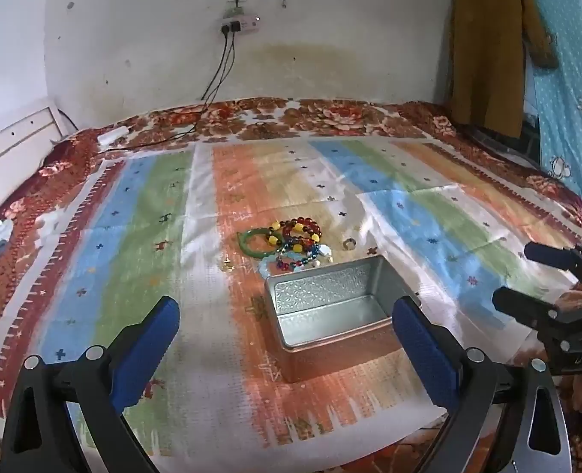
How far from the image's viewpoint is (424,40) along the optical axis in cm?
101.1

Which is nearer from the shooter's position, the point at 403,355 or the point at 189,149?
the point at 403,355

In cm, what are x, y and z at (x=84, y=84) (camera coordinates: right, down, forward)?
(-96.2, -69.6, 78.4)

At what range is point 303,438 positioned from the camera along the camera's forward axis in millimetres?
187

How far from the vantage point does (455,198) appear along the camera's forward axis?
0.579m

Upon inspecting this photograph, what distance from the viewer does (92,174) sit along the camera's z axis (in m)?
0.638

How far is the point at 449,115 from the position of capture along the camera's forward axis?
1.066 meters

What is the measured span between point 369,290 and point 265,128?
0.799 m

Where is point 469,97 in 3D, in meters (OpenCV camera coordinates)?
(0.884, -0.666, 0.940)

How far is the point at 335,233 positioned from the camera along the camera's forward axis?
45.0cm

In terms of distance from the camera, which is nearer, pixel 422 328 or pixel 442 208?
pixel 422 328

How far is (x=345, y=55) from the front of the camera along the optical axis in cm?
102.0

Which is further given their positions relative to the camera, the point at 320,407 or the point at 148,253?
the point at 148,253

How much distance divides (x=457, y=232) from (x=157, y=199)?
644mm

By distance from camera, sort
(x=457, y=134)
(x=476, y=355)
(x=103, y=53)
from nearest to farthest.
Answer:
(x=476, y=355) < (x=103, y=53) < (x=457, y=134)

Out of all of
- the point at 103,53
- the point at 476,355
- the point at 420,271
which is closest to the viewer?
the point at 476,355

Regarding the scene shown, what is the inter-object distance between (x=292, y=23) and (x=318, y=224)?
1.001m

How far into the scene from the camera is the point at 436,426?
184 mm

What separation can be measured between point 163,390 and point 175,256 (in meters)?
0.218

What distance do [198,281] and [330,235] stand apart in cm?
22.8

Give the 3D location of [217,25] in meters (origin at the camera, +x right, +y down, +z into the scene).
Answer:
(-0.306, -0.888, 0.814)

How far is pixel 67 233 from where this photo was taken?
1.340ft

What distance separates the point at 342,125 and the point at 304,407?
3.376 feet
